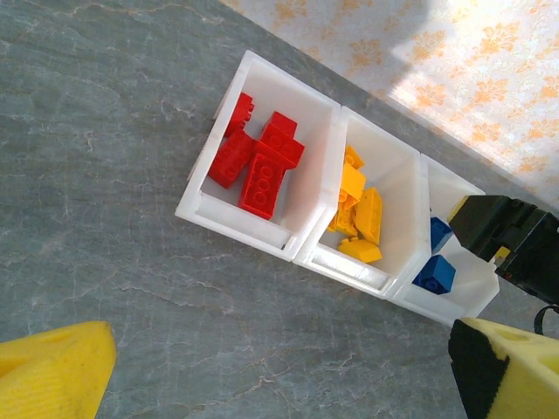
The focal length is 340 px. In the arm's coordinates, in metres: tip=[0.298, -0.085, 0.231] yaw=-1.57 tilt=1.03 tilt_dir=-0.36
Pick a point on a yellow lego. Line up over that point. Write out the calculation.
Yellow lego: at (368, 218)
Spot straight below the gripper: (140, 369)
Offset right in the image ~ 0.214 m
Offset up in the image ~ 0.159 m
Image right, in the arm's axes = (cos(yaw), sin(yaw)) = (cos(-1.57), sin(-1.57)) = (0.001, -1.000)
Image up, in the arm's axes = (-sin(yaw), cos(yaw)) = (1.000, 0.001)
Move = offset right * image right + offset up * image up = 0.214 * (0.001, -1.000) + 0.159 * (1.000, 0.001) = (0.159, -0.214) m
New position = tip + move = (0.298, -0.085) + (0.159, -0.214) = (0.457, -0.299) m
Distance to move = sqrt(0.159**2 + (-0.214)**2) = 0.267 m
Lined up before the move (within 0.02 m)? 0.267 >= 0.02, so no
